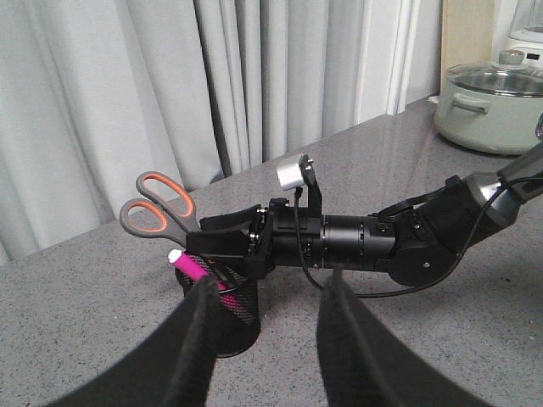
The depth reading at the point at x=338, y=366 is 10.4 cm.
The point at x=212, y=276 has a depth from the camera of 42.7 cm.
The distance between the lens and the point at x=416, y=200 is 42.0 cm.
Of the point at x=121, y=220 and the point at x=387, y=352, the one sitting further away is the point at x=121, y=220.
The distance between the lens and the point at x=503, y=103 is 79.3 cm.
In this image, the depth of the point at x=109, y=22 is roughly 54.9 cm.
